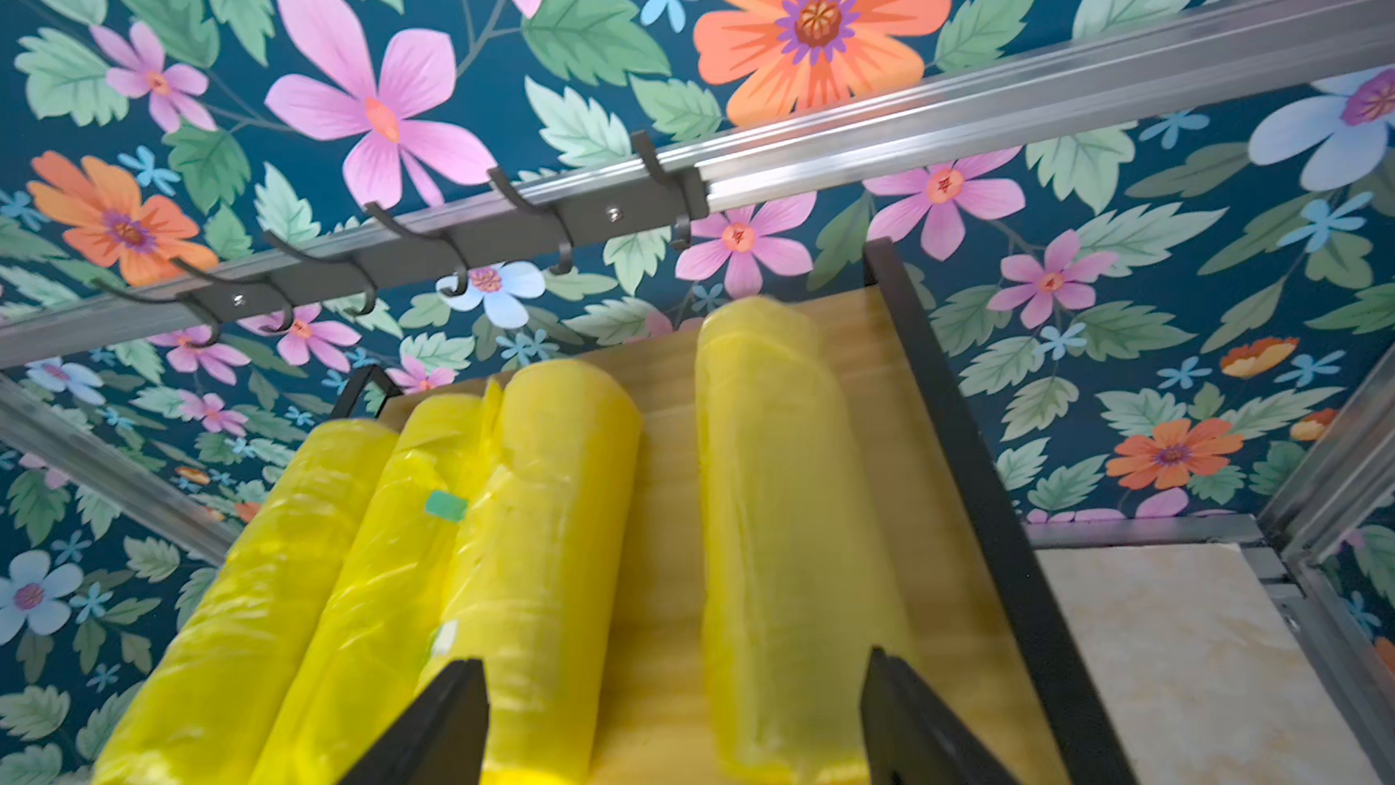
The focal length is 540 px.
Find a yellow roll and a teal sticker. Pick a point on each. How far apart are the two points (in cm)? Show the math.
Yellow roll: pixel (804, 603), depth: about 14.5 cm
Teal sticker: pixel (447, 505), depth: about 19.9 cm
Difference across the image: about 11.6 cm
Depth difference = 19.9 - 14.5 = 5.4 cm
Distance = sqrt(difference across the image^2 + depth difference^2) = sqrt(11.6^2 + 5.4^2) = 12.8 cm
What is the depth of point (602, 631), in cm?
17.3
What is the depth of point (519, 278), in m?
0.406
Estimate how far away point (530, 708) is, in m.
0.143
